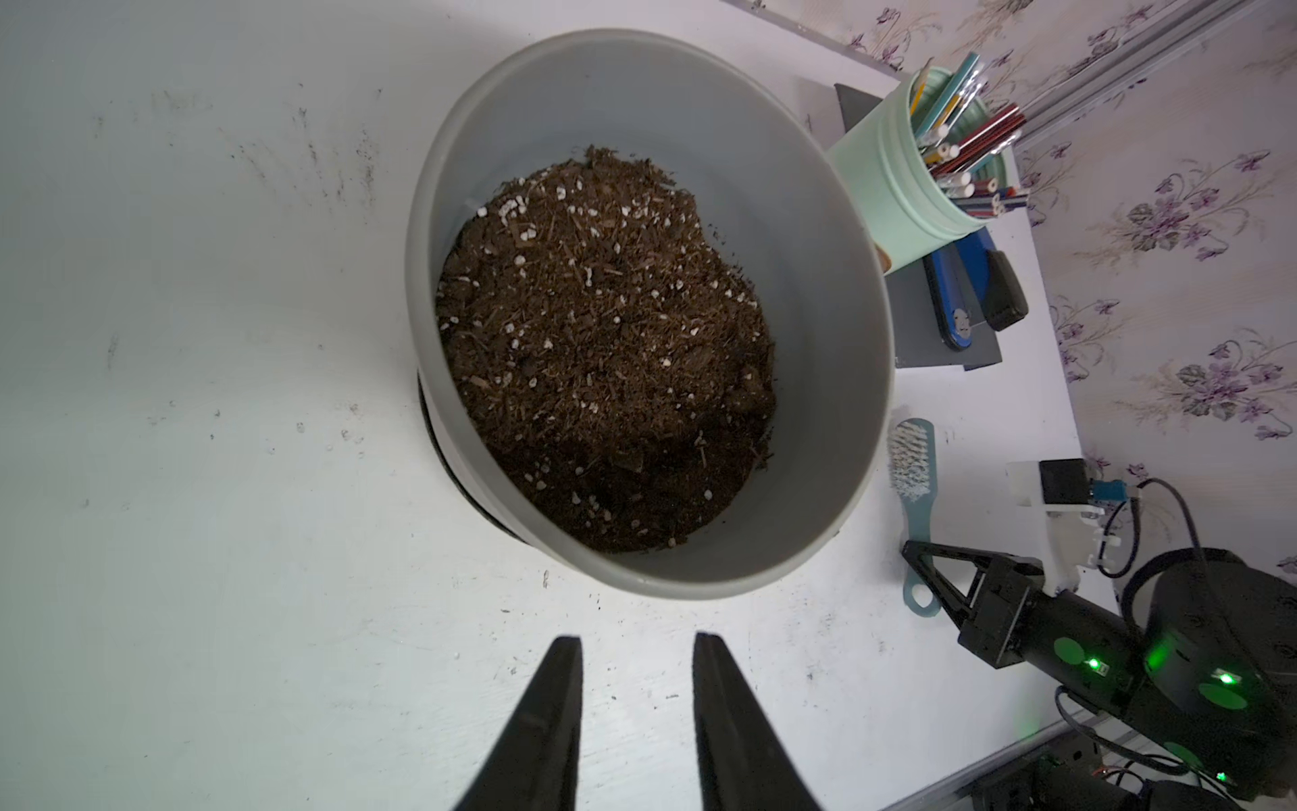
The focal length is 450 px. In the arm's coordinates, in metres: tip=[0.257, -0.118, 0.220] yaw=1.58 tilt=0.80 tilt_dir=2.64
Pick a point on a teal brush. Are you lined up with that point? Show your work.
Teal brush: at (912, 440)
Where the gripper would land if it went straight down: (489, 555)
Gap right in the image ≈ 0.381 m
Gap up in the image ≈ 0.082 m
Image right, in the arm's axes = (cos(yaw), sin(yaw)) = (cos(1.58), sin(1.58)) = (-0.009, 1.000)
Image up, in the arm's axes = (-sin(yaw), cos(yaw)) = (-1.000, -0.009)
Move = gap right × image right + gap up × image up = 0.381 × (-0.009, 1.000) + 0.082 × (-1.000, -0.009) = (-0.085, 0.380) m
Target = tip + move = (0.257, -0.118) + (-0.085, 0.380) = (0.172, 0.262) m
Distance to move = √((-0.085)² + 0.380²) = 0.389 m
Lined up (within 0.02 m)? 0.389 ≥ 0.02, so no
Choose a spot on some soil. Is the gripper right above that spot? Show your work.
Soil: at (605, 336)
Where the gripper would land if it went straight down: (489, 555)
Gap right in the image ≈ 0.034 m
Gap up in the image ≈ 0.106 m
Image right, in the arm's axes = (cos(yaw), sin(yaw)) = (cos(1.58), sin(1.58)) = (-0.009, 1.000)
Image up, in the arm's axes = (-sin(yaw), cos(yaw)) = (-1.000, -0.009)
Move = gap right × image right + gap up × image up = 0.034 × (-0.009, 1.000) + 0.106 × (-1.000, -0.009) = (-0.106, 0.033) m
Target = tip + move = (0.257, -0.118) + (-0.106, 0.033) = (0.151, -0.085) m
Distance to move = √((-0.106)² + 0.033²) = 0.111 m
Lined up (within 0.02 m)? 0.111 ≥ 0.02, so no
